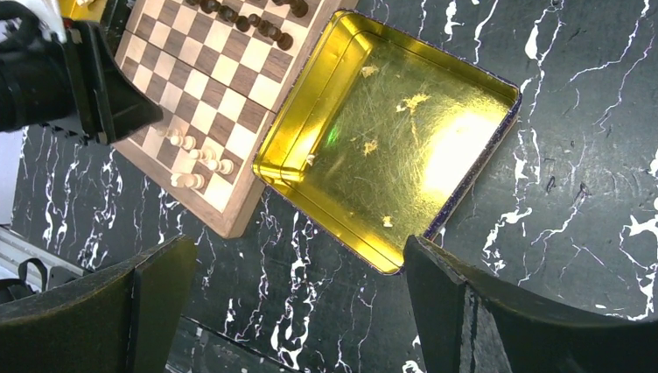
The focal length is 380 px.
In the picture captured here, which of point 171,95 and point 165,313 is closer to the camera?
point 165,313

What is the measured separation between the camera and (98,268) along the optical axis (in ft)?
1.746

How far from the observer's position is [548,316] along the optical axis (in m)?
0.069

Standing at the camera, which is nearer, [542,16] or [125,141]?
[542,16]

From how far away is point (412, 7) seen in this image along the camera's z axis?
1.165 ft

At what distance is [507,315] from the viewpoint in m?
0.073

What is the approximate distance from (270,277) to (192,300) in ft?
0.392

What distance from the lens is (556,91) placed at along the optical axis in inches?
11.83

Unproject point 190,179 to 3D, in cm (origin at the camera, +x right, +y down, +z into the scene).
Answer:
(-15.0, -0.8, 40.4)

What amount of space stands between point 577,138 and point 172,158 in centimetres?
40.2

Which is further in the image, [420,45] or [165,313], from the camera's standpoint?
[420,45]

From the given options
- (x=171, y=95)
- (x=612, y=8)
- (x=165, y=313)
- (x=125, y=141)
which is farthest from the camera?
(x=125, y=141)

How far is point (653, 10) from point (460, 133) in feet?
0.494

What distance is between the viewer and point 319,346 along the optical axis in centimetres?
37.4

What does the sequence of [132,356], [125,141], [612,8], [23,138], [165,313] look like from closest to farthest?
1. [132,356]
2. [165,313]
3. [612,8]
4. [125,141]
5. [23,138]

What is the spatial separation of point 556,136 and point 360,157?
0.161m

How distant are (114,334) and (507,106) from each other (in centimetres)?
31.0

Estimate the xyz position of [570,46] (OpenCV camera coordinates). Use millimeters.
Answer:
(185, -107, 299)

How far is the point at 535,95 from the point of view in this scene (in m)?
0.307

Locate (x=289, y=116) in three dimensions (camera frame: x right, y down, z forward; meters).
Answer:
(-0.037, -0.065, 0.352)

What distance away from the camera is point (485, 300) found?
0.271 feet

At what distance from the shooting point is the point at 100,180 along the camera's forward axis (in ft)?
1.771

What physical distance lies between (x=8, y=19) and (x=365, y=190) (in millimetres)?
307
